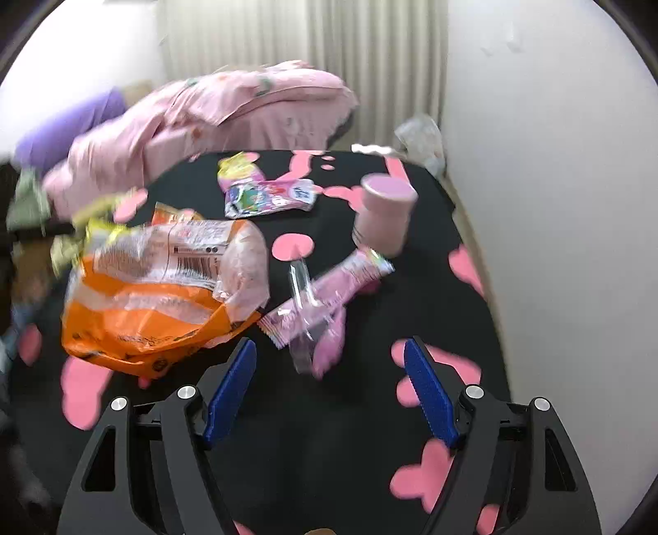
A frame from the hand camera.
Quick one: the spot at (385, 140) nearer the lens than the spot at (187, 230)?
no
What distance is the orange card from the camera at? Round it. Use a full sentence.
The camera can't see the orange card from here.
What's the 3D distance the spot at (169, 423) to the orange bag near (165, 296)? Round it. Use a full sentence.
The distance from the spot at (169, 423) to the orange bag near (165, 296) is 12 centimeters.
Point to a pink wrapper.
(329, 294)
Check whether the camera can see a pink cup.
yes
Depth to the spot at (436, 141), please. Round it. Use a full sentence.
Looking through the camera, the spot at (436, 141) is about 147 centimeters away.
